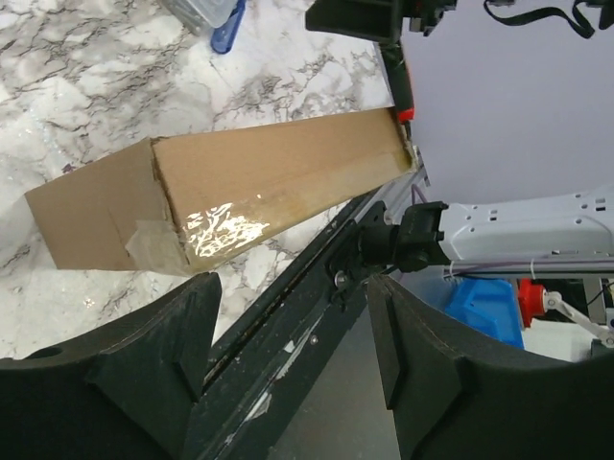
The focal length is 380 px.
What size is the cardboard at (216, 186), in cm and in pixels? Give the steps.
Real span: about 29.1 cm
Edges: (53, 258), (391, 111)
Span in the image = sqrt((391 - 53)^2 + (258 - 111)^2) = 369 px
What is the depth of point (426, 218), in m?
0.511
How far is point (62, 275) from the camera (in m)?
0.286
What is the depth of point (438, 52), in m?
0.672
